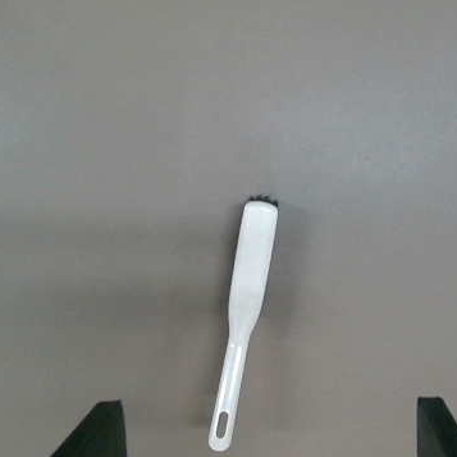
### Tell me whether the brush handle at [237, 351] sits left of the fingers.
Yes.

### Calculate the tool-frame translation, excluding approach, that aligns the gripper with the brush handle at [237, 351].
0.060 m left / 0.125 m down.

